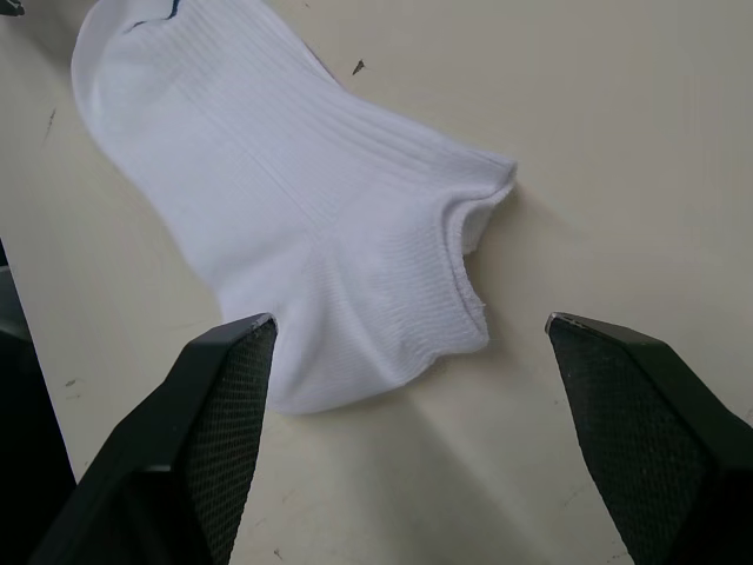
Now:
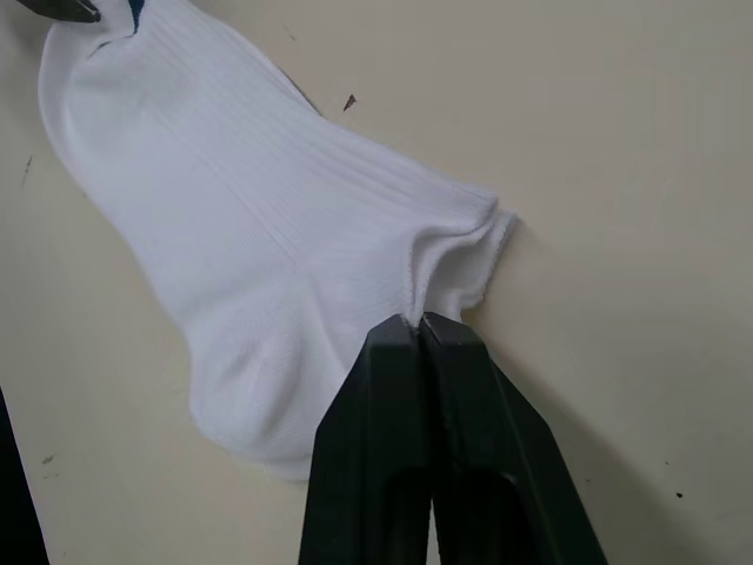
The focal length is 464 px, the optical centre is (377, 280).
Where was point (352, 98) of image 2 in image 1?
[361, 63]
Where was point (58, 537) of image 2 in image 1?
[80, 449]
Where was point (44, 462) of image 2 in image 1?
[67, 384]
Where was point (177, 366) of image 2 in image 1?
[192, 301]
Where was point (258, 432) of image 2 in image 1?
moved
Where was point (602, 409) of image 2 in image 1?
hidden
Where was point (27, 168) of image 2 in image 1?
[51, 121]
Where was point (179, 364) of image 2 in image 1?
[194, 299]
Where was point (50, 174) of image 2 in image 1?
[73, 127]
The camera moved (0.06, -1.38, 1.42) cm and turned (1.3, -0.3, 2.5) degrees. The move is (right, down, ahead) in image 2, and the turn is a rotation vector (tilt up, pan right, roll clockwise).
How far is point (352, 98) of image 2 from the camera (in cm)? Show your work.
Same point in image 1: (361, 63)
Lens distortion: small
Without the rotation = (361, 63) rotated by (-1.3, 0.3, -2.5) degrees = (354, 77)
Shift in y = 77 - 98 = -21 px
Pixels from centre = 77 - 280 = -203 px
Depth = (focal length · move down - pixels from centre · move ahead) / shift = (464 · (-1.38) - (-203) · 1.42) / (-21) = (-640.32 - (-288.26)) / (-21) = -352.06 / (-21) = 16.8 cm
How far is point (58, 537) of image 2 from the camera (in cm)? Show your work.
Same point in image 1: (80, 449)
Lens distortion: small
Without the rotation = (80, 449) rotated by (-1.3, 0.3, -2.5) degrees = (89, 473)
Shift in y = 473 - 537 = -64 px
Pixels from centre = 473 - 280 = 193 px
Depth = (focal length · move down - pixels from centre · move ahead) / shift = (464 · (-1.38) - 193 · 1.42) / (-64) = (-640.32 - 274.06) / (-64) = -914.38 / (-64) = 14.3 cm
